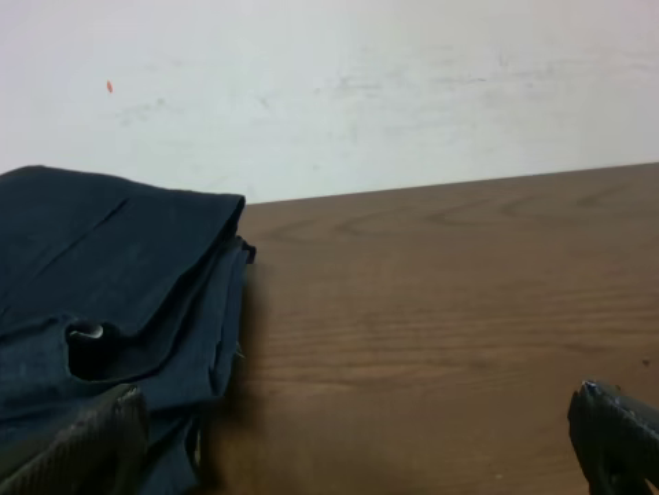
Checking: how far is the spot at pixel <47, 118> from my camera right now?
about 21.1 in
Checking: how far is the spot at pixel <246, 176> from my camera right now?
about 23.3 in
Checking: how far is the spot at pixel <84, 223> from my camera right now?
about 13.3 in
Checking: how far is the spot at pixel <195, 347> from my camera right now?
about 10.6 in
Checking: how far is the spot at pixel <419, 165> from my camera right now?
about 23.8 in
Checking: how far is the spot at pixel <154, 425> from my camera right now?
about 8.6 in
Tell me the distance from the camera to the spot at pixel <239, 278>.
about 12.6 in
